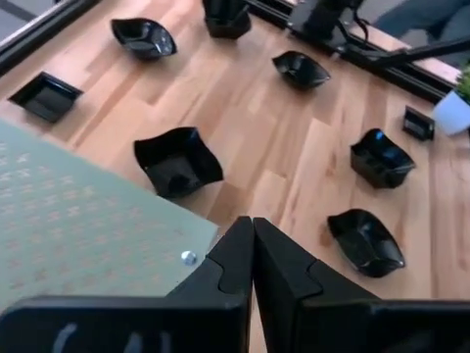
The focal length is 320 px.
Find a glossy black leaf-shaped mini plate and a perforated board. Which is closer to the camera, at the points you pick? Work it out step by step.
Glossy black leaf-shaped mini plate: at (178, 162), depth: about 40.8 cm
Perforated board: at (47, 228), depth: about 18.4 cm
Compare the depths: 18.4 < 40.8
Answer: perforated board
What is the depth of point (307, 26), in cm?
62.0
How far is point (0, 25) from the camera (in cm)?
156.1
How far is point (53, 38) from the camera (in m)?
0.464
